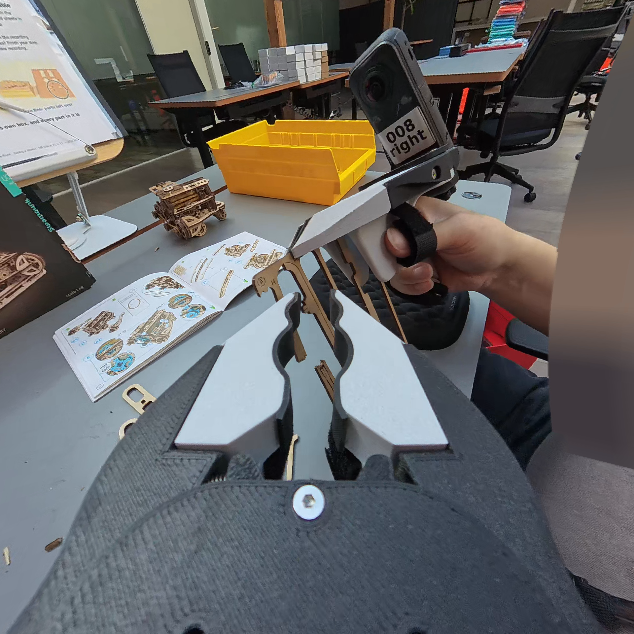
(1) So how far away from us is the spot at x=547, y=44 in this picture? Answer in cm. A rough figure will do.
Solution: 140
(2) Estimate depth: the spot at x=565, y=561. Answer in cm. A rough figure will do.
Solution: 19
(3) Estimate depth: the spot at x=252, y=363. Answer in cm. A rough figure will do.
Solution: 9
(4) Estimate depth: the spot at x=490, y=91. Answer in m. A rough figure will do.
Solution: 1.24
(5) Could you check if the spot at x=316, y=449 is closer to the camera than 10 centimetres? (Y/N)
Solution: N.
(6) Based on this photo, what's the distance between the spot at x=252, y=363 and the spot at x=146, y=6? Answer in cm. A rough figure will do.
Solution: 557
